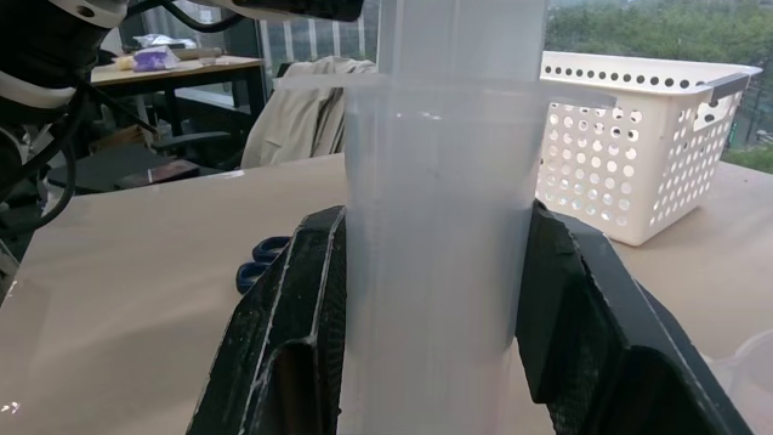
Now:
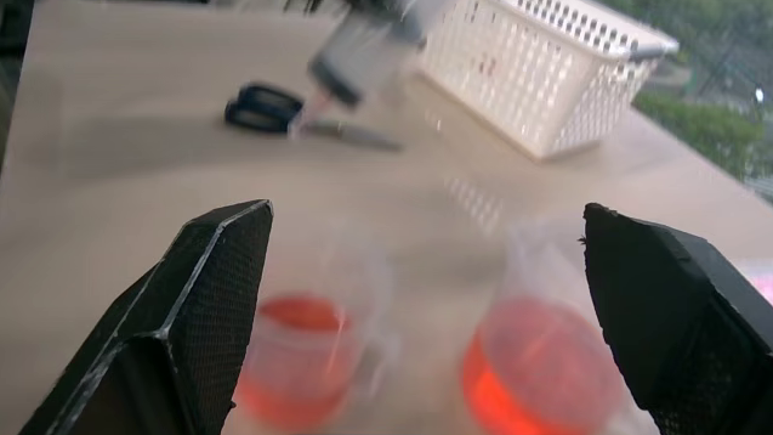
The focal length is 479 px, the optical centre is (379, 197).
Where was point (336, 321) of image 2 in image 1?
out of view
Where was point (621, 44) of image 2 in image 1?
[685, 89]
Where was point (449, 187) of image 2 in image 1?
hidden
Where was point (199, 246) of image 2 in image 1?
on the gripper
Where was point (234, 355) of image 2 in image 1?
on the gripper
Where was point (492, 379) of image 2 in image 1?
out of view
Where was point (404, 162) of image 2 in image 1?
hidden
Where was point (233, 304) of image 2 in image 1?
on the gripper
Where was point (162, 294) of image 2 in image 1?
on the gripper
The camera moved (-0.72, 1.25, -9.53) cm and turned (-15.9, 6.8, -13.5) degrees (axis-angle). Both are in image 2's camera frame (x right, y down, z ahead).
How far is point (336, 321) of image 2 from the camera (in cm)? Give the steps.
In image 1: out of view, so can't triangulate
Estimated depth ≈ 25.3 cm
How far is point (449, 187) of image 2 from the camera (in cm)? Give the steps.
In image 1: hidden, so can't triangulate
Estimated depth ≈ 43.6 cm
